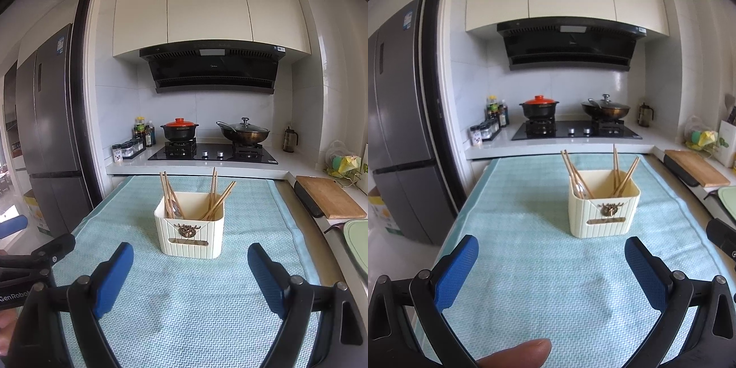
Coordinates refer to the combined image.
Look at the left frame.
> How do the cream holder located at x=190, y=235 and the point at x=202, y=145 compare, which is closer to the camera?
The cream holder located at x=190, y=235.
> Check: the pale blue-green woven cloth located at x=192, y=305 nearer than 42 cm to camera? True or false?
True.
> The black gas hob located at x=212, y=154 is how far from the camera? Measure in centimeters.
105.3 cm.
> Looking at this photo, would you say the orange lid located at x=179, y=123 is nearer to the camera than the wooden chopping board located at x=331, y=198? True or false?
False.
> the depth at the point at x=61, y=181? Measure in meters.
1.046 m.
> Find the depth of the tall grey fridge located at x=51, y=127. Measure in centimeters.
88.1 cm.
